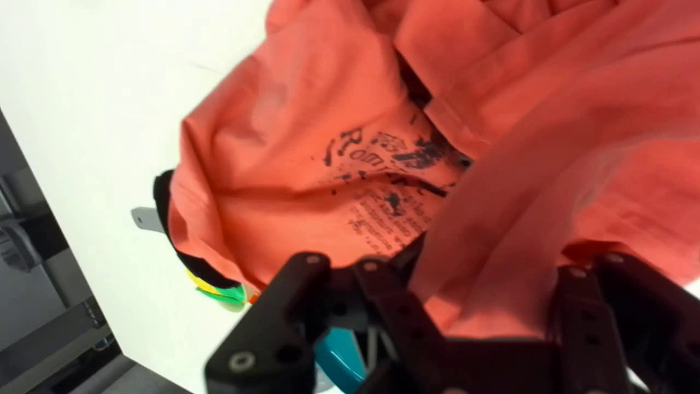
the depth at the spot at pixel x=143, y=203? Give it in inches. roughly 21.7 in
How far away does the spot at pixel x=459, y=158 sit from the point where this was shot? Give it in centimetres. roughly 23.7 cm
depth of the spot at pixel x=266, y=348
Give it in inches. roughly 3.6 in
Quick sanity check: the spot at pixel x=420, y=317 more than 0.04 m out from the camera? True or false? true
